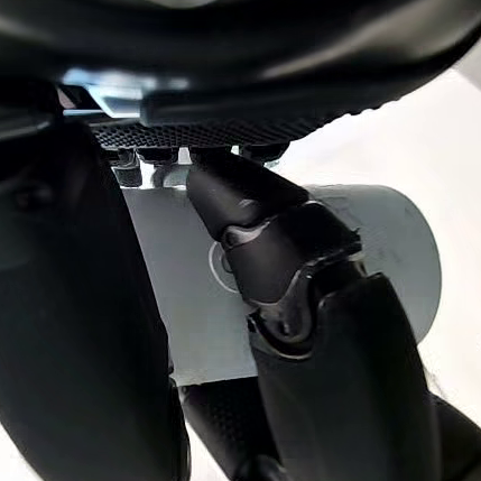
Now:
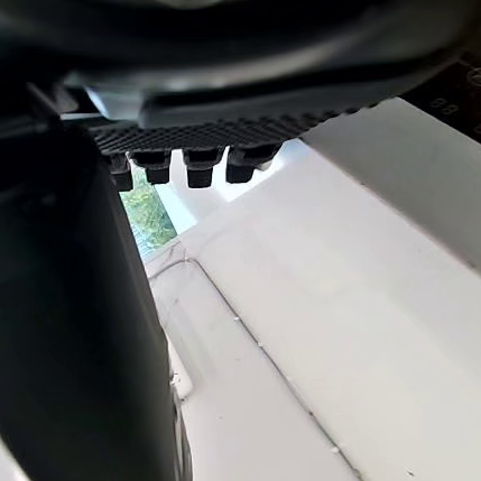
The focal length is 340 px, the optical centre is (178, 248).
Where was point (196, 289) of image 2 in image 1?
hidden
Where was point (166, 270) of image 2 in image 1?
hidden
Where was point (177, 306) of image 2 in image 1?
hidden
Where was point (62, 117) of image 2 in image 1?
on the gripper
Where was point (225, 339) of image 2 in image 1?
hidden
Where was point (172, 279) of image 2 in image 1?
hidden
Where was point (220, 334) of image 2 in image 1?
hidden
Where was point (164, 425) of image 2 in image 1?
on the gripper
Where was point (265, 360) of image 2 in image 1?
hidden
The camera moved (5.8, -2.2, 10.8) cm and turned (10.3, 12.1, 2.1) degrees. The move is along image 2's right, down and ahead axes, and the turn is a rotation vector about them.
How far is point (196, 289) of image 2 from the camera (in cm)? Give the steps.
Match in image 1: hidden, so can't triangulate
Depth by eye: about 73.3 cm
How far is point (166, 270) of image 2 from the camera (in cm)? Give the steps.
Match in image 1: hidden, so can't triangulate
Depth by eye: about 77.5 cm
